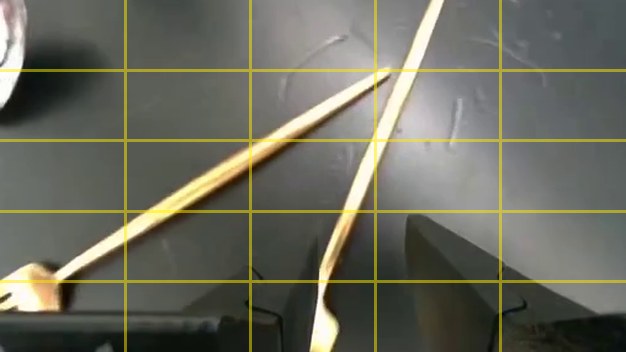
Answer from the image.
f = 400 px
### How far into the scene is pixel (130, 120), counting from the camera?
Roughly 0.180 meters.

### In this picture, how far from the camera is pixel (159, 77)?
0.180 meters from the camera.

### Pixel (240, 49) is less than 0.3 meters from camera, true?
Yes.

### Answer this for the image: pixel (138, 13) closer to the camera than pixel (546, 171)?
No.

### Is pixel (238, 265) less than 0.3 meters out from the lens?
Yes.

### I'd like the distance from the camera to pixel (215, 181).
About 0.167 meters from the camera.

